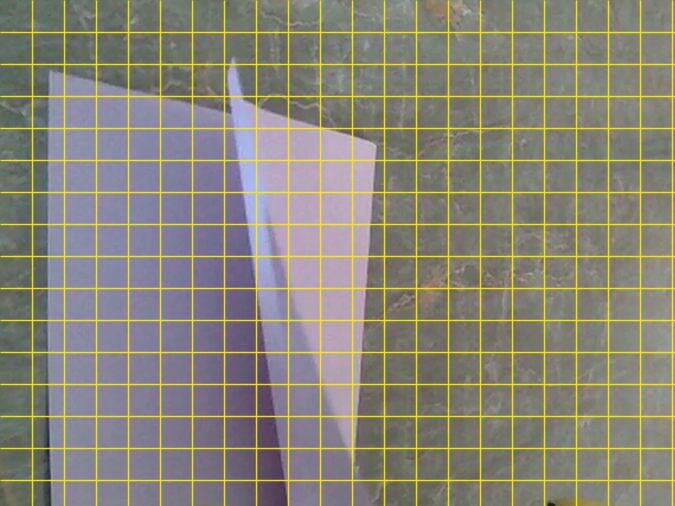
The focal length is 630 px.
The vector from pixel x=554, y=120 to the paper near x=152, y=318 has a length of 231 millimeters.
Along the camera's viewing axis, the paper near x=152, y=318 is 146 millimeters out.
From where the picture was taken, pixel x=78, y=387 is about 134 millimeters away.
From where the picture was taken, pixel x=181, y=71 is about 149 millimeters away.
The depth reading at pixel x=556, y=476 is 343 millimeters.
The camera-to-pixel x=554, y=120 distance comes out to 304 millimeters.
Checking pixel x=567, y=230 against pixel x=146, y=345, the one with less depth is pixel x=146, y=345.
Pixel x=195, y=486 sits 156 millimeters from the camera.
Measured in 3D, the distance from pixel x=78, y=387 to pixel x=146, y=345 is 17 millimeters.
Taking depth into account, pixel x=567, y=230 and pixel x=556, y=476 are 141 millimeters apart.
